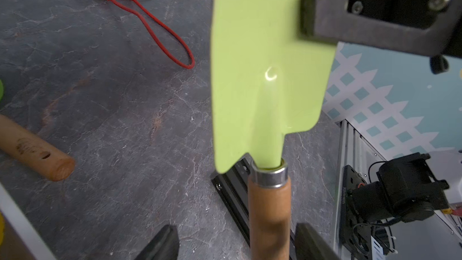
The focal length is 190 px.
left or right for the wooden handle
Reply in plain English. With the gripper as reference, the wooden handle sits to the right.
